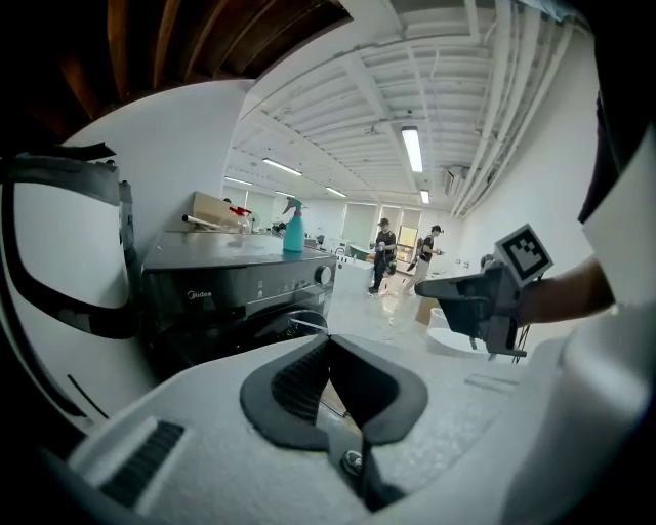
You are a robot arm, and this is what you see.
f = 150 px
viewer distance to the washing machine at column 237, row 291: 31.0cm
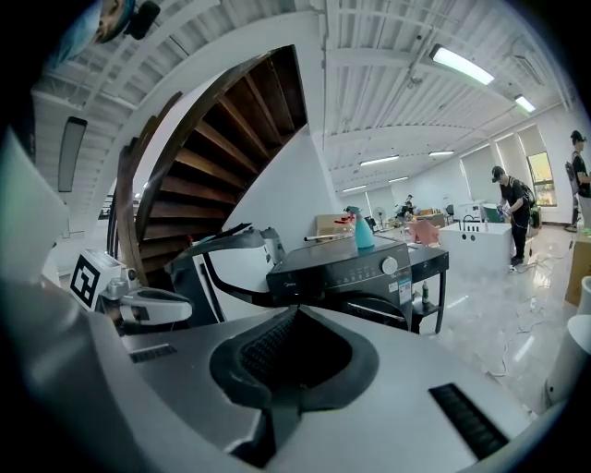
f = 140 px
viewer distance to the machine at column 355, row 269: 48.9cm
